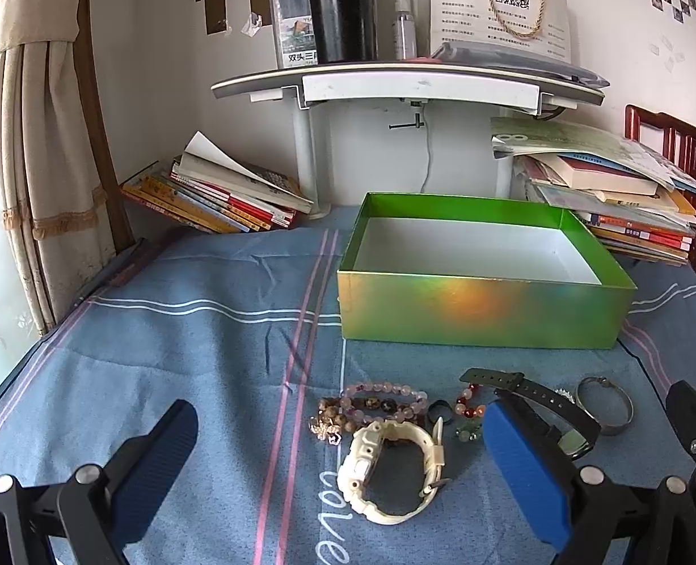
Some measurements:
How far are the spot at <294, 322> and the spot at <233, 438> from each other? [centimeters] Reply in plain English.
The distance from the spot at <294, 322> to the spot at <233, 438> is 14.1 cm.
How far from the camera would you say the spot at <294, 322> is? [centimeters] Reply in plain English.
From the viewpoint of this photo, the spot at <294, 322> is 34.3 cm away.
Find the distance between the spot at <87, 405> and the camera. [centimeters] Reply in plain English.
Measured from the camera, the spot at <87, 405> is 24.7 cm away.
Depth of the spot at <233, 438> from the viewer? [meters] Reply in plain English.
The z-distance from the camera to the spot at <233, 438> is 0.226 m.
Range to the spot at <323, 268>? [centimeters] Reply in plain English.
The distance between the lens and the spot at <323, 268> is 43.1 cm.
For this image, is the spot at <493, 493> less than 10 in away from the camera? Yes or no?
Yes
